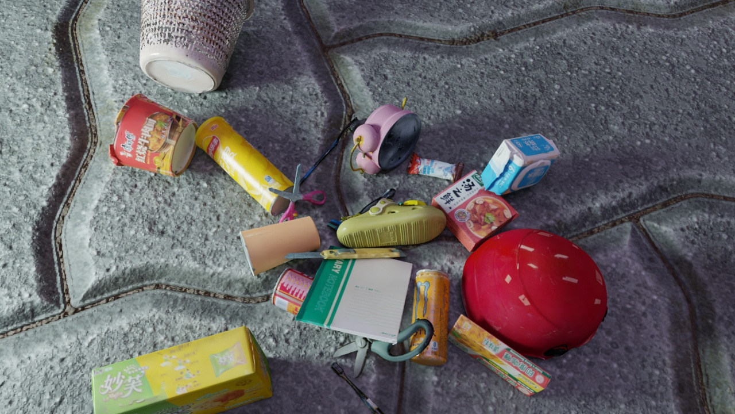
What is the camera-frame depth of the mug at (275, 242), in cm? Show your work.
Opposite edges: (244, 253), (318, 232)
Physical span across the view: about 13.0 cm
Apparent span = sqrt((318 - 244)^2 + (253 - 232)^2) = 77 px
Focal length: about 530 px
Depth = focal length * physical span / apparent span = 530 * 13.0 / 77 = 89.5 cm
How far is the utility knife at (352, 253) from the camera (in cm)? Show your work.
Opposite edges: (285, 255), (403, 252)
Physical span across the view: about 19.9 cm
Apparent span = sqrt((403 - 285)^2 + (255 - 252)^2) = 118 px
Depth = focal length * physical span / apparent span = 530 * 19.9 / 118 = 89.4 cm
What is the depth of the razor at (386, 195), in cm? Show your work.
Opposite edges: (329, 227), (395, 191)
Physical span across the view: about 13.6 cm
Apparent span = sqrt((395 - 329)^2 + (227 - 191)^2) = 75 px
Depth = focal length * physical span / apparent span = 530 * 13.6 / 75 = 96.1 cm
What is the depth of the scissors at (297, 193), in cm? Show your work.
Opposite edges: (279, 223), (319, 190)
Physical span across the view: about 9.0 cm
Apparent span = sqrt((319 - 279)^2 + (223 - 190)^2) = 52 px
Depth = focal length * physical span / apparent span = 530 * 9.0 / 52 = 91.7 cm
